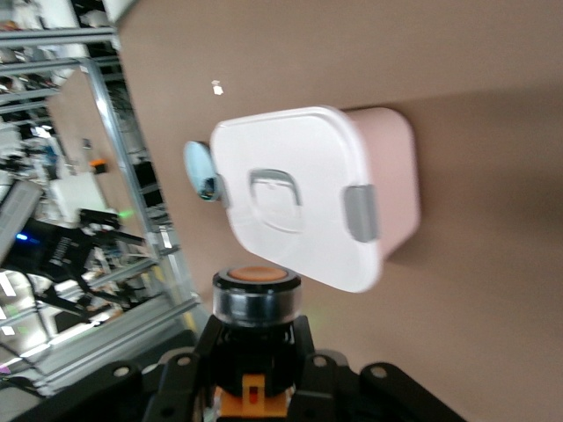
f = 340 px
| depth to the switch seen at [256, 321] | 131 mm |
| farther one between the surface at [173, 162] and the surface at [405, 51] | The surface at [173, 162] |
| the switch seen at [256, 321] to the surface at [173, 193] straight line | 1282 mm |
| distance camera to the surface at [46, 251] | 390 mm |
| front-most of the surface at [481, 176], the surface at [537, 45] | The surface at [537, 45] |
